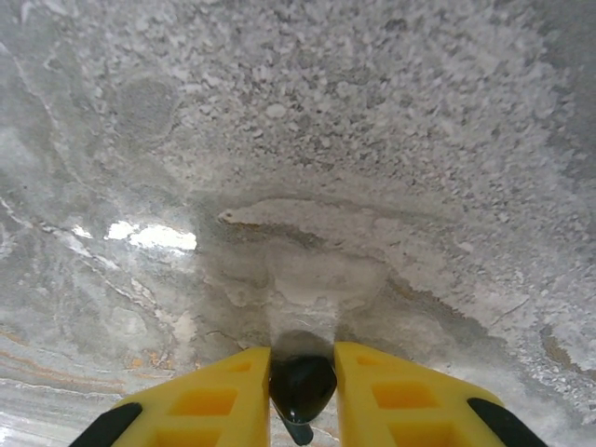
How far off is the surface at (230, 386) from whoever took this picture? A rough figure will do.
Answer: 7 centimeters, roughly.
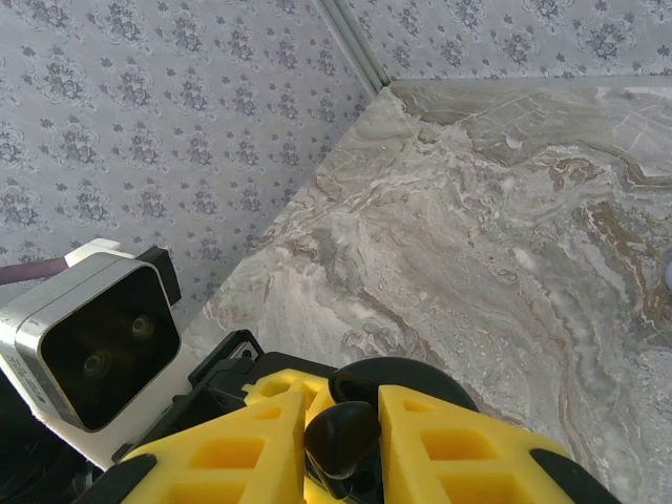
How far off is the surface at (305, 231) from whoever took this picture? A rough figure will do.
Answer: 67 centimeters, roughly.
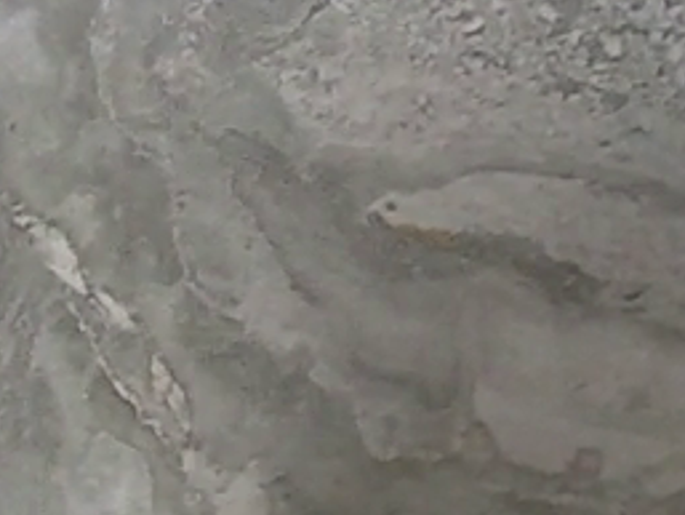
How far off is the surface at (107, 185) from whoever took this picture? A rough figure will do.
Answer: 11 centimeters, roughly.
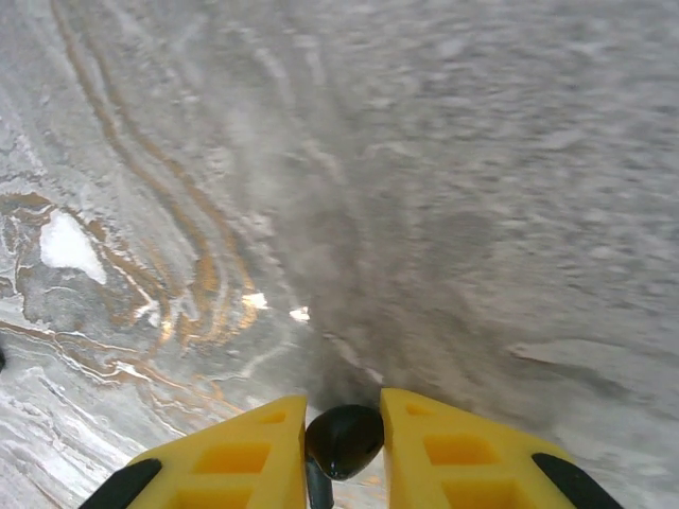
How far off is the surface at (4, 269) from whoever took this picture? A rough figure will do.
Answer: 12 centimeters, roughly.
